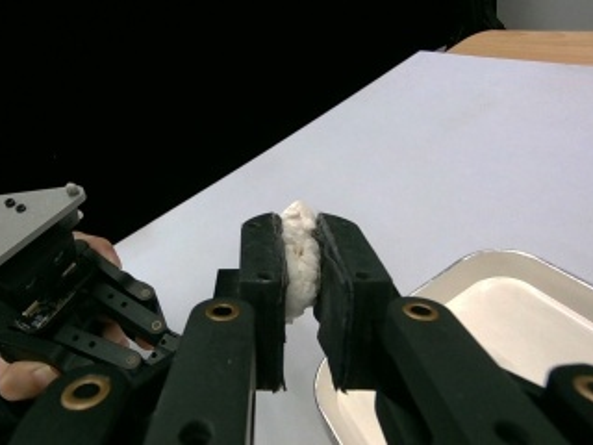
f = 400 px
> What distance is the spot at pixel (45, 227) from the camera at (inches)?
6.5 in.
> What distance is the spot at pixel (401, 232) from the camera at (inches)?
12.8 in.
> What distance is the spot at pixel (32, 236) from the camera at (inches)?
6.4 in.
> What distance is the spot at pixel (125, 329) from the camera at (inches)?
8.7 in.
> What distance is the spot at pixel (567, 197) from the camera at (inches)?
11.4 in.
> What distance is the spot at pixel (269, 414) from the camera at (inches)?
9.8 in.
